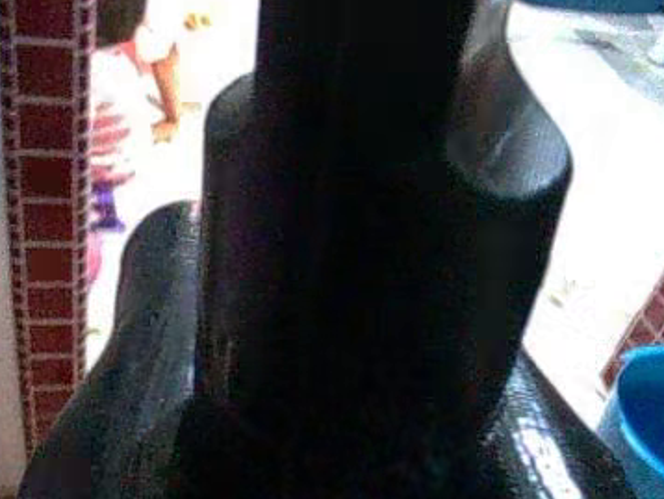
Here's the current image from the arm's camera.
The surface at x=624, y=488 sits 6 cm from the camera.
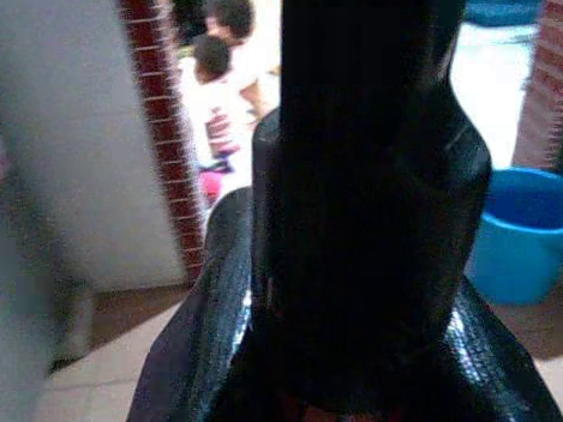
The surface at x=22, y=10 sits 86 cm from the camera.
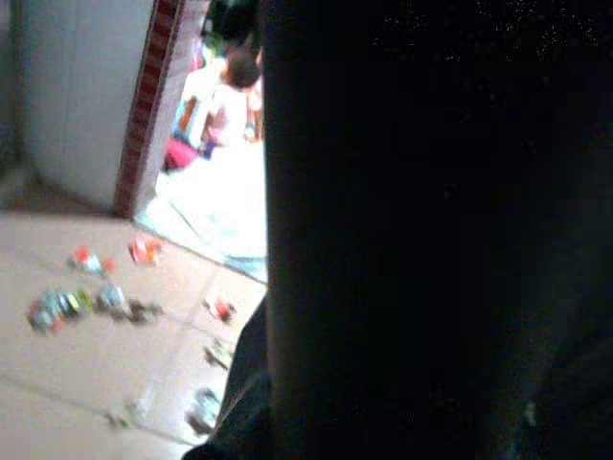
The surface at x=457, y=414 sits 7 cm from the camera.
